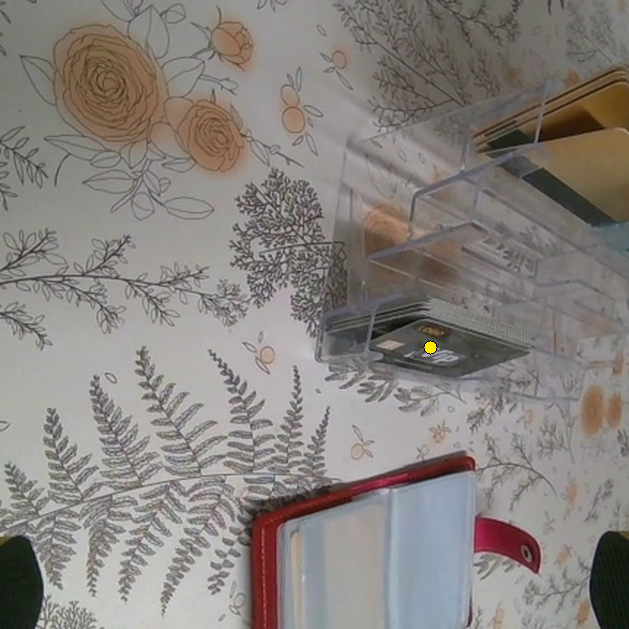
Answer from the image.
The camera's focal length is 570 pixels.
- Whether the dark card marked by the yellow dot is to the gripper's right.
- yes
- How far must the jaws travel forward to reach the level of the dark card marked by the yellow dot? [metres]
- 0.166 m
